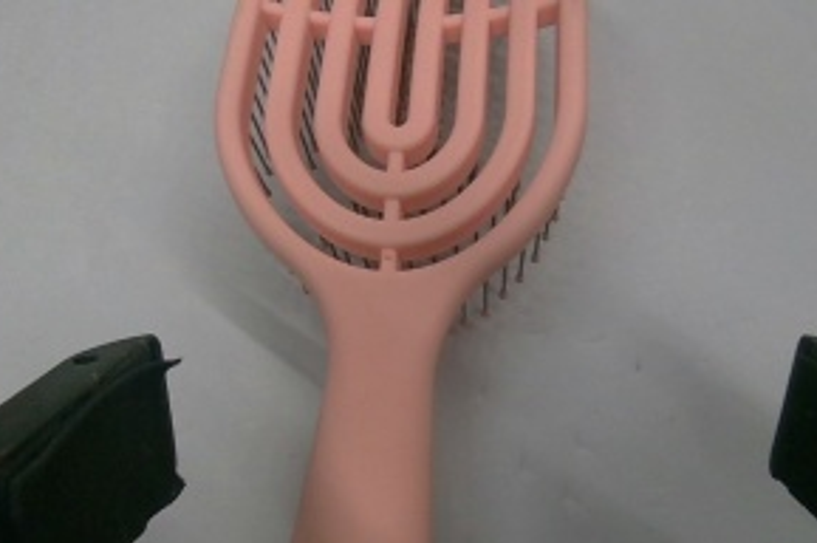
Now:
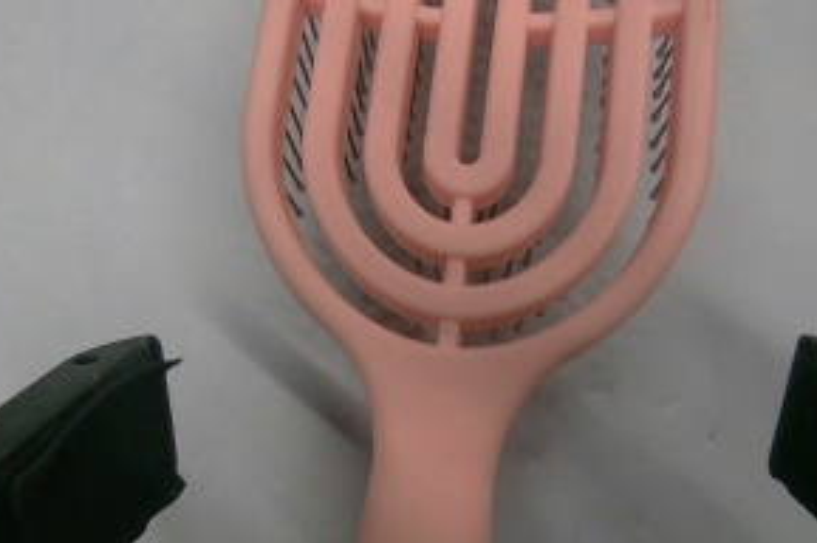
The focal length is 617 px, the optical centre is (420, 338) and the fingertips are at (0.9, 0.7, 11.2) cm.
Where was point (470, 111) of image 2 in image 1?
[400, 90]
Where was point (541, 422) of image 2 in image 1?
[485, 361]
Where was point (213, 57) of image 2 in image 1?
[198, 89]
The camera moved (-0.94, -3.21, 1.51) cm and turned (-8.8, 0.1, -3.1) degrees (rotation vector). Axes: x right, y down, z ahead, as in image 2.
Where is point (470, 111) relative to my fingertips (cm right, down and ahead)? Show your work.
In image 1: (400, 90)
Lens distortion: small
Corrected for the turn = (400, 90) rotated by (8.8, -0.1, 3.1) degrees = (415, -29)
Parallax in y = -29 − 111 = -140 px
Pixels from centre = -29 − 338 = -367 px
Depth = (focal length × move down − pixels from centre × move ahead) / parallax = (617 × (-3.21) − (-367) × 1.51) / (-140) = (-1980.57 − (-554.17)) / (-140) = -1426.4 / (-140) = 10.2 cm
Right of the camera = (x − centre x) × depth / focal length = (470 − 420) × 10.2 / 617 = 0.8 cm
Down from the camera = (y − centre y) × depth / focal length = (111 − 338) × 10.2 / 617 = -3.8 cm
Offset = (right, down, depth) − fingertips = (0.8, -3.8, 10.2) − (0.9, 0.7, 11.2) = (-0.1, -4.5, -1.0) cm
If I closed now, would that point be between the fingertips? no
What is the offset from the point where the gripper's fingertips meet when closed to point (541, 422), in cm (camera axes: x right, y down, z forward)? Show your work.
In image 1: (485, 361)
Lens distortion: small
Corrected for the turn = (485, 361) rotated by (8.8, -0.1, 3.1) degrees = (486, 269)
Parallax in y = 269 − 422 = -153 px
Pixels from centre = 269 − 338 = -69 px
Depth = (focal length × move down − pixels from centre × move ahead) / parallax = (617 × (-3.21) − (-69) × 1.51) / (-153) = (-1980.57 − (-104.19)) / (-153) = -1876.38 / (-153) = 12.3 cm
Right of the camera = (x − centre x) × depth / focal length = (541 − 420) × 12.3 / 617 = 2.4 cm
Down from the camera = (y − centre y) × depth / focal length = (422 − 338) × 12.3 / 617 = 1.7 cm
Offset = (right, down, depth) − fingertips = (2.4, 1.7, 12.3) − (0.9, 0.7, 11.2) = (1.5, 1.0, 1.1) cm
If I closed now, would that point be between the fingertips? maybe
